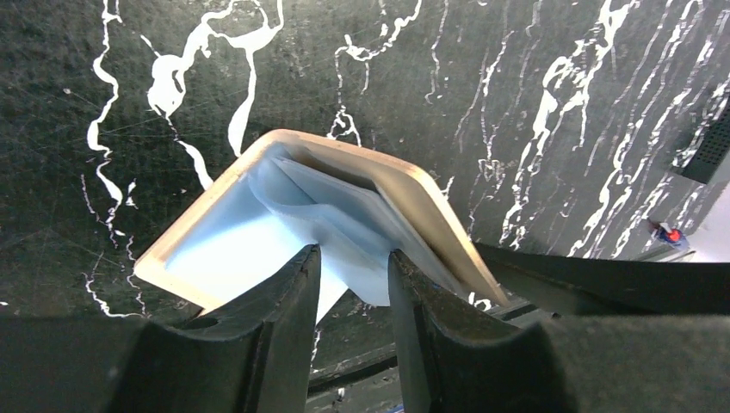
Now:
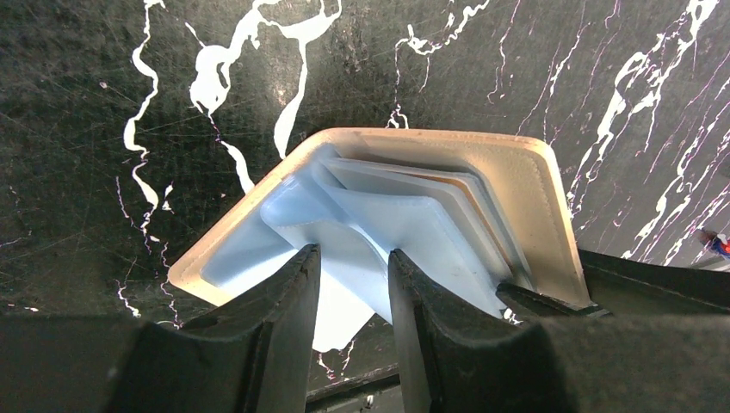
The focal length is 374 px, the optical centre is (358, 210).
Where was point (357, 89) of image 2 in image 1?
[303, 92]
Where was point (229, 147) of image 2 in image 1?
[187, 146]
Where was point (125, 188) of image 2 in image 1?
[90, 185]
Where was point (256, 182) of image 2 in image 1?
[214, 179]
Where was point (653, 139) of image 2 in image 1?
[587, 135]
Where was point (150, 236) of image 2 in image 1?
[115, 230]
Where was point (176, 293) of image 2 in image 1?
[142, 286]
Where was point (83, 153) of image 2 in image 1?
[50, 153]
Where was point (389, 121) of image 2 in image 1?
[335, 121]
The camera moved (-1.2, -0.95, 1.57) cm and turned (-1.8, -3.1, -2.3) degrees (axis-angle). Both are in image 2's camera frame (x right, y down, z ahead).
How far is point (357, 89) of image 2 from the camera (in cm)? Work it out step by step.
In image 1: (303, 92)
Lens distortion: small
With the camera's turn undone = (303, 92) rotated by (1.8, 3.1, 2.3) degrees = (328, 78)
Shift in x = 328 − 357 = -29 px
Pixels from centre = 328 − 358 = -30 px
Depth = (focal length × move right − pixels from centre × move ahead) ÷ shift = (374 × (-1.2) − (-30) × 1.57) ÷ (-29) = (-448.8 − (-47.1)) ÷ (-29) = -401.7 ÷ (-29) = 13.9 cm
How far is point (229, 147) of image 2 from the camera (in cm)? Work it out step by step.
In image 1: (187, 146)
Lens distortion: small
With the camera's turn undone = (187, 146) rotated by (1.8, 3.1, 2.3) degrees = (213, 129)
Shift in y = 129 − 147 = -18 px
Pixels from centre = 129 − 210 = -81 px
Depth = (focal length × move down − pixels from centre × move ahead) ÷ shift = (374 × (-0.95) − (-81) × 1.57) ÷ (-18) = (-355.3 − (-127.17)) ÷ (-18) = -228.13 ÷ (-18) = 12.7 cm
